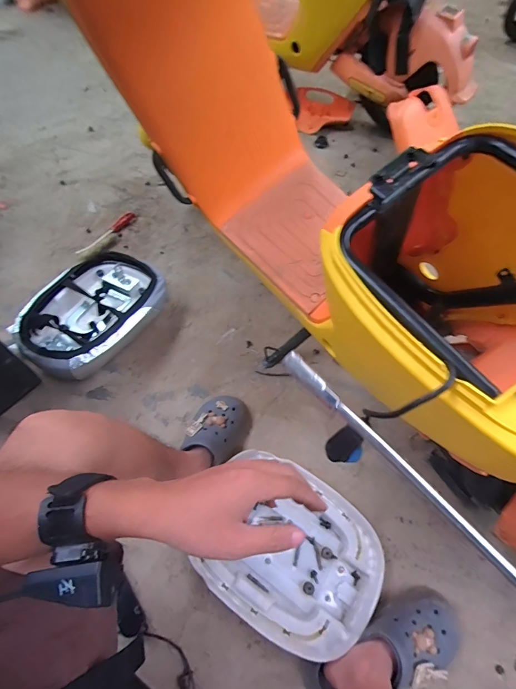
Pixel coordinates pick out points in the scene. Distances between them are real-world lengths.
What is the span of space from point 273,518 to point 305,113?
1.524 metres

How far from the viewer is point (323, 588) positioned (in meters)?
0.650

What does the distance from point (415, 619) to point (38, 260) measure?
3.881 feet

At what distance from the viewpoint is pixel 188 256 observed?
106.9 cm

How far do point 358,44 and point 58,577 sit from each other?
5.252ft

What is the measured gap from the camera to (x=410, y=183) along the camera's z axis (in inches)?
15.37

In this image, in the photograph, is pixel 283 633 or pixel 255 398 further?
pixel 255 398

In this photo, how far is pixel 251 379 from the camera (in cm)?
86.9

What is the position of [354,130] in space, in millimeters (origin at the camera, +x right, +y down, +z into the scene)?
(389, -863, 1422)

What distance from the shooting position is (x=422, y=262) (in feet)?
2.256

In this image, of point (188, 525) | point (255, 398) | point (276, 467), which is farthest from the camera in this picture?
point (255, 398)

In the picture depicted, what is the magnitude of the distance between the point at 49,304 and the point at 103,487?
2.233 ft

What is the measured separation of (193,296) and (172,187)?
0.989ft

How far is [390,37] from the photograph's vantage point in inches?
43.36

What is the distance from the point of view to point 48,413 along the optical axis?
377mm

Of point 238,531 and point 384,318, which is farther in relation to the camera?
point 384,318

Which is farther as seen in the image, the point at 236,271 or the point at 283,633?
the point at 236,271

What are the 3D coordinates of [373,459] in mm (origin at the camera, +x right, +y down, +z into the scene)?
(251, 250, 763)

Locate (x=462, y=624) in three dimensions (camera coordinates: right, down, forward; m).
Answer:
(0.368, 0.502, 0.633)

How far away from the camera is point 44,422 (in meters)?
0.365

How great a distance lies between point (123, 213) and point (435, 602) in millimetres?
1210

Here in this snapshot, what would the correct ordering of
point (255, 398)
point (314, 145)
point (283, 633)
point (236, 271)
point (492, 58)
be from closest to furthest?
point (283, 633), point (255, 398), point (236, 271), point (314, 145), point (492, 58)

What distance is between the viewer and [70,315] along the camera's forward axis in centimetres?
83.9
